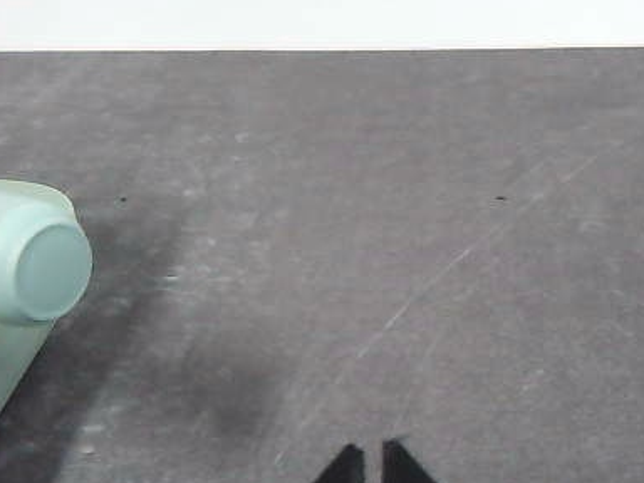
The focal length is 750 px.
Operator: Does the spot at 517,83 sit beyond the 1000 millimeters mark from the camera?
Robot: nope
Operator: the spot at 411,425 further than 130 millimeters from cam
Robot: yep
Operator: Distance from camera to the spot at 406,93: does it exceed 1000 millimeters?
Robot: nope
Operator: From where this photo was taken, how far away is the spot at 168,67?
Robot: 662 millimeters
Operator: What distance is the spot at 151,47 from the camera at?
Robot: 701 millimeters
